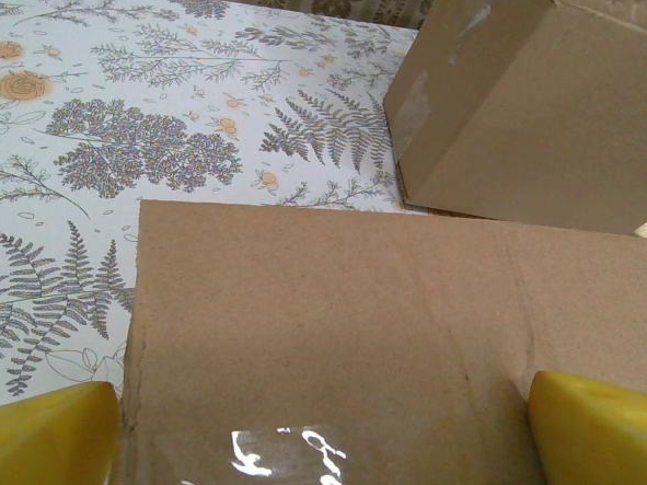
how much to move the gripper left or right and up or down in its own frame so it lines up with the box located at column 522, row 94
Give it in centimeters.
right: 12.6 centimeters / up: 4.1 centimeters
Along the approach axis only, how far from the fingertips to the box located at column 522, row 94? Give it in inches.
about 7.9 inches
